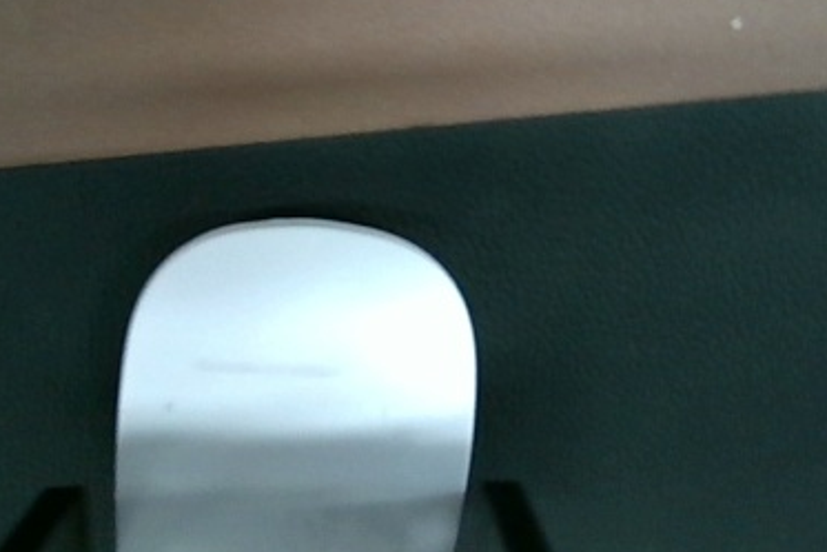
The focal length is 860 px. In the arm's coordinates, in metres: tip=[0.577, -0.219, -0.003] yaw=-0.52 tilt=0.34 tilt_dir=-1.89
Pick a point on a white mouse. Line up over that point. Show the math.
White mouse: pixel (295, 448)
Spot straight below the gripper: (285, 516)
Offset right in the image ~ 0.003 m
Offset up in the image ~ 0.025 m
Image right, in the arm's axes = (cos(yaw), sin(yaw)) = (cos(-0.52), sin(-0.52)) = (0.868, -0.497)
Image up, in the arm's axes = (-sin(yaw), cos(yaw)) = (0.497, 0.868)
Move = offset right * image right + offset up * image up = 0.003 * (0.868, -0.497) + 0.025 * (0.497, 0.868) = (0.015, 0.020) m
Target = tip + move = (0.577, -0.219) + (0.015, 0.020) = (0.592, -0.199) m
Distance to move = sqrt(0.015**2 + 0.020**2) = 0.025 m
Already lined up (within 0.02 m)? 0.025 >= 0.02, so no
